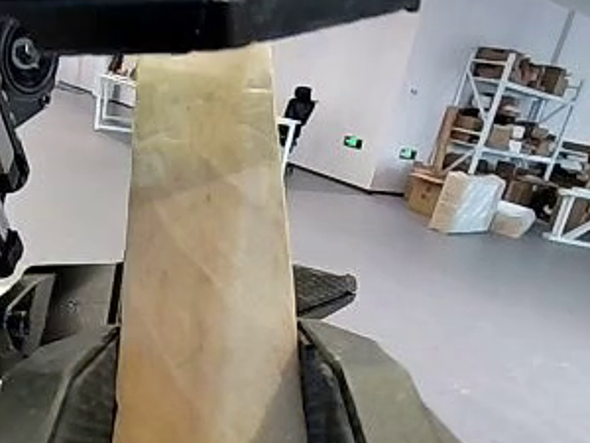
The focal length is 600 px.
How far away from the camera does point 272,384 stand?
8.6cm

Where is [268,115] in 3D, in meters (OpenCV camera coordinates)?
(-0.005, -0.020, 0.119)

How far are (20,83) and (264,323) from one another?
0.093 metres

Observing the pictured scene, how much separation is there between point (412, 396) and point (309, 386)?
1.6 cm

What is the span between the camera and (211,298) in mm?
94

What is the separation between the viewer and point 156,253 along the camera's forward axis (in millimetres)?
99

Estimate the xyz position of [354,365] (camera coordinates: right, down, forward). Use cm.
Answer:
(0.8, 1.8, 7.6)

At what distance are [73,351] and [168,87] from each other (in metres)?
0.064

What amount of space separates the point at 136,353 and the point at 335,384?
32mm

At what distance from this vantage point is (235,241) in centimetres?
10.1

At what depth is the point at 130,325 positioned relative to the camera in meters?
0.090

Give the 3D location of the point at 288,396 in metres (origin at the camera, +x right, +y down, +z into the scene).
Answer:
(-0.001, 0.025, 0.085)

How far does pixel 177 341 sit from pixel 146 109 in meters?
0.052

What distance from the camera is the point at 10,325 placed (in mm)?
119

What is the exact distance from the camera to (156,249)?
99mm

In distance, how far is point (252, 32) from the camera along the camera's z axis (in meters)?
0.081

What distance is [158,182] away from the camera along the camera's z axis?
0.108 metres
